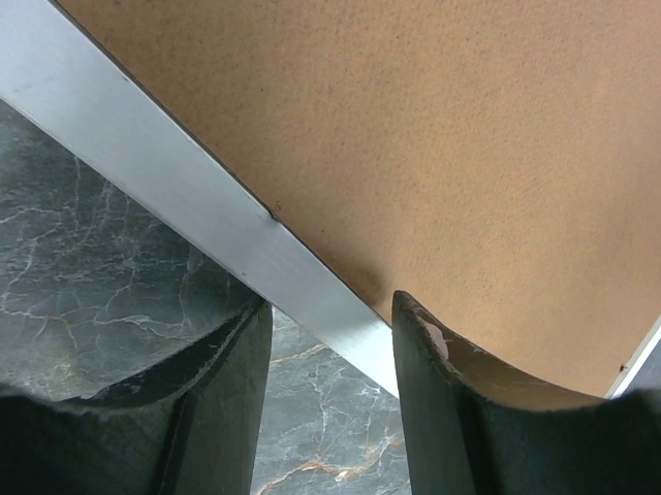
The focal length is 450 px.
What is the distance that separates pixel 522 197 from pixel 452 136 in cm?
5.4

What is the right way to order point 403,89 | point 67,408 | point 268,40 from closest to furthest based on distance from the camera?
point 67,408
point 268,40
point 403,89

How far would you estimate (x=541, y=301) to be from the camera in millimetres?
231

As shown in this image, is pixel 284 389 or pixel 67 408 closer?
pixel 67 408

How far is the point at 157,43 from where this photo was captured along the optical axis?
0.337 feet

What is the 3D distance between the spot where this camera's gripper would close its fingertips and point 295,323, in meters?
0.02

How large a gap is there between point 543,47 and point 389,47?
72 mm

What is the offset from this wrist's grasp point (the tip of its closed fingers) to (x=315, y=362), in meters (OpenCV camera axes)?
(-0.005, 0.026, 0.026)

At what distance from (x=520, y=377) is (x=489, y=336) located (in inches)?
5.62

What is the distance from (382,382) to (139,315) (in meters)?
0.10

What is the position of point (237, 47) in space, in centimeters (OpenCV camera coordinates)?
(-2.4, -5.1, 11.3)

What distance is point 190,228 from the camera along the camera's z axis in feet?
0.40

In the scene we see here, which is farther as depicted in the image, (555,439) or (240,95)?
(240,95)

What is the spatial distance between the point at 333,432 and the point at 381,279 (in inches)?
3.06

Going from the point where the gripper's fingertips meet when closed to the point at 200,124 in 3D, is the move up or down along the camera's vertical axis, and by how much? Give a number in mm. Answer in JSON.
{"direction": "up", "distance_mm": 51}

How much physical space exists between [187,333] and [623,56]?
0.706 ft

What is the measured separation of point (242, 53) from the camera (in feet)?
0.38

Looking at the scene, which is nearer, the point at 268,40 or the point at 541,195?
the point at 268,40

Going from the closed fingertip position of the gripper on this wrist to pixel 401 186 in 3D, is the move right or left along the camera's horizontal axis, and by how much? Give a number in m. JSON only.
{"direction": "right", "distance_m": 0.025}

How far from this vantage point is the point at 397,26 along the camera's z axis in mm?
134

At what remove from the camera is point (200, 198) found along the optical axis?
121 mm

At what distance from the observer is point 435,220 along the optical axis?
170 mm

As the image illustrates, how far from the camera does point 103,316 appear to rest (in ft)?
0.40

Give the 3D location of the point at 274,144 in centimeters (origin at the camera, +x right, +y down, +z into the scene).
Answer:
(-1.6, -3.0, 12.9)

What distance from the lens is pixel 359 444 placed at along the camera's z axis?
0.21m

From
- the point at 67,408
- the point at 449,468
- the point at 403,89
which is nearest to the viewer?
the point at 67,408

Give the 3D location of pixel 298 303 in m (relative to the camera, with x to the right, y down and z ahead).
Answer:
(-0.011, 0.019, 0.151)
